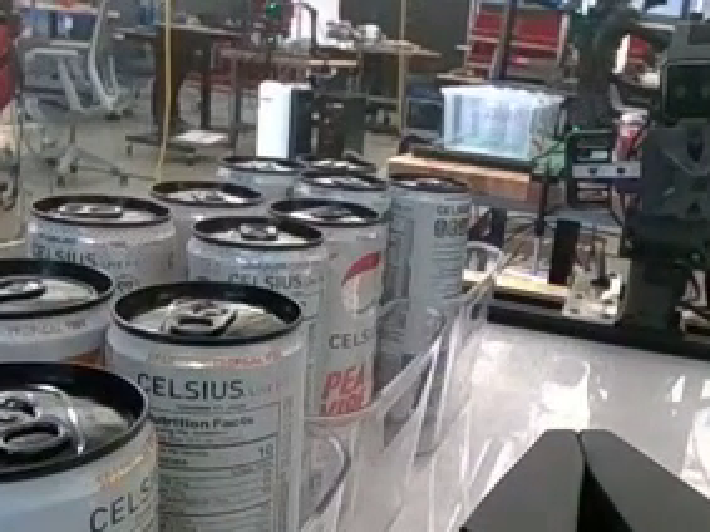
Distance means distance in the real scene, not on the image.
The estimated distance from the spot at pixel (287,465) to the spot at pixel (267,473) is 0.008 metres.
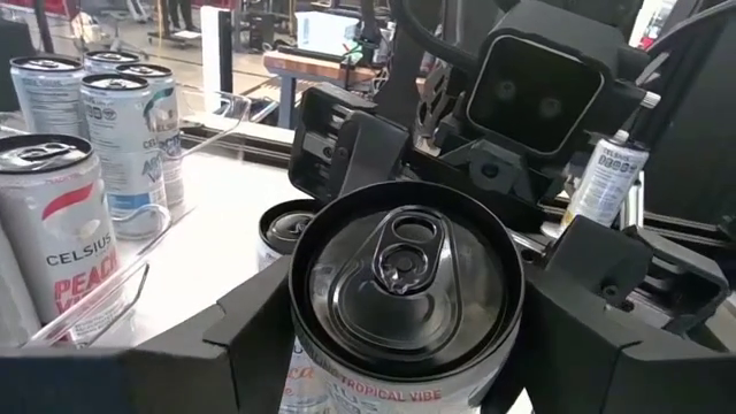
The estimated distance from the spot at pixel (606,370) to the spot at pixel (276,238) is 0.139 metres.
